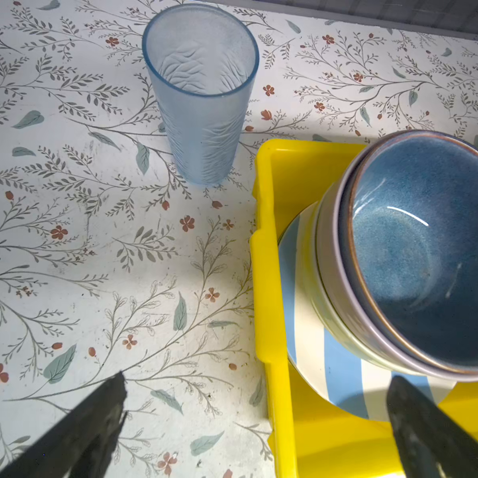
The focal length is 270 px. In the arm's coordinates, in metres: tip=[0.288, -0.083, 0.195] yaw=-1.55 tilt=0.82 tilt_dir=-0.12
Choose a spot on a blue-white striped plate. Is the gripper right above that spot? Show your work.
Blue-white striped plate: at (349, 381)
Where the gripper would land: (222, 361)
Gap right in the image ≈ 0.108 m
Gap up in the image ≈ -0.013 m
Image right, in the arm's axes = (cos(yaw), sin(yaw)) = (cos(-1.55), sin(-1.55)) = (0.021, -1.000)
Image up, in the arm's axes = (-sin(yaw), cos(yaw)) = (1.000, 0.021)
Move = gap right × image right + gap up × image up = 0.108 × (0.021, -1.000) + (-0.013) × (1.000, 0.021) = (-0.011, -0.108) m
New position = tip + move = (0.288, -0.083) + (-0.011, -0.108) = (0.277, -0.191) m
Length of the move = √((-0.011)² + (-0.108)²) = 0.109 m
Lined up (within 0.02 m)? 0.109 ≥ 0.02, so no
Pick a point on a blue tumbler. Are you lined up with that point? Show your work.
Blue tumbler: at (198, 45)
Where the gripper would land: (222, 361)
Gap right in the image ≈ -0.035 m
Gap up in the image ≈ 0.238 m
Image right, in the arm's axes = (cos(yaw), sin(yaw)) = (cos(-1.55), sin(-1.55)) = (0.021, -1.000)
Image up, in the arm's axes = (-sin(yaw), cos(yaw)) = (1.000, 0.021)
Move = gap right × image right + gap up × image up = -0.035 × (0.021, -1.000) + 0.238 × (1.000, 0.021) = (0.237, 0.040) m
New position = tip + move = (0.288, -0.083) + (0.237, 0.040) = (0.525, -0.043) m
Length of the move = √(0.237² + 0.040²) = 0.240 m
Lined up (within 0.02 m)? 0.240 ≥ 0.02, so no
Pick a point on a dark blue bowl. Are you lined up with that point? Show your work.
Dark blue bowl: at (445, 257)
Where the gripper would land: (222, 361)
Gap right in the image ≈ 0.173 m
Gap up in the image ≈ 0.076 m
Image right, in the arm's axes = (cos(yaw), sin(yaw)) = (cos(-1.55), sin(-1.55)) = (0.021, -1.000)
Image up, in the arm's axes = (-sin(yaw), cos(yaw)) = (1.000, 0.021)
Move = gap right × image right + gap up × image up = 0.173 × (0.021, -1.000) + 0.076 × (1.000, 0.021) = (0.080, -0.171) m
New position = tip + move = (0.288, -0.083) + (0.080, -0.171) = (0.368, -0.254) m
Length of the move = √(0.080² + (-0.171)²) = 0.189 m
Lined up (within 0.02 m)? 0.189 ≥ 0.02, so no
